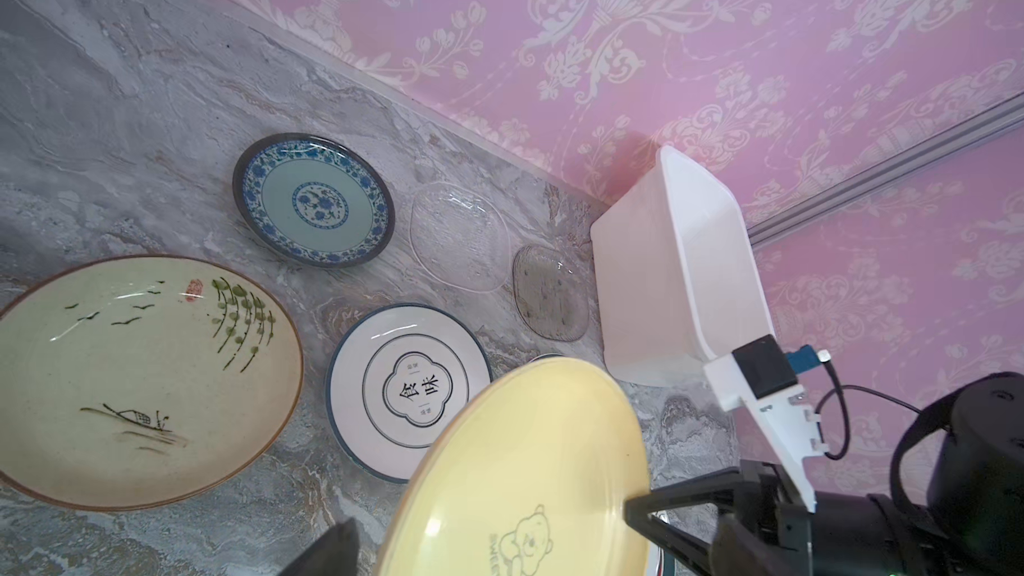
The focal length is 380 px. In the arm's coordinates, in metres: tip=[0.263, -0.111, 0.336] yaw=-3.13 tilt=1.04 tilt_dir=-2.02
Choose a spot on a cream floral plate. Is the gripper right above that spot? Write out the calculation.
Cream floral plate: at (139, 379)
Where the gripper would land: (427, 526)
Gap right in the image ≈ -0.140 m
Gap up in the image ≈ 0.091 m
Image right, in the arm's axes = (cos(yaw), sin(yaw)) = (cos(-3.13), sin(-3.13)) = (-1.000, -0.012)
Image up, in the arm's axes = (-sin(yaw), cos(yaw)) = (0.012, -1.000)
Move = gap right × image right + gap up × image up = -0.140 × (-1.000, -0.012) + 0.091 × (0.012, -1.000) = (0.141, -0.089) m
Target = tip + move = (0.263, -0.111) + (0.141, -0.089) = (0.404, -0.200) m
Distance to move = √(0.141² + (-0.089)²) = 0.167 m
Lined up (within 0.02 m)? 0.167 ≥ 0.02, so no
